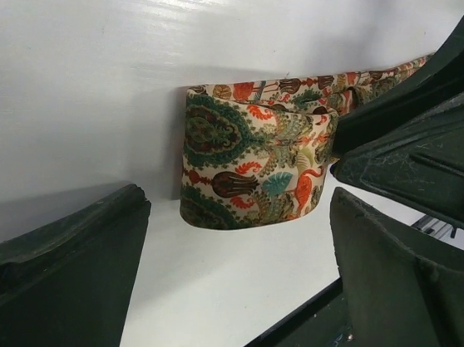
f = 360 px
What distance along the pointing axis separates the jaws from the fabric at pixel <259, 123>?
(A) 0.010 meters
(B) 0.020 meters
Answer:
(B) 0.020 meters
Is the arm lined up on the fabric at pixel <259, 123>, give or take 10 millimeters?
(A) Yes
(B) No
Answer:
(B) No
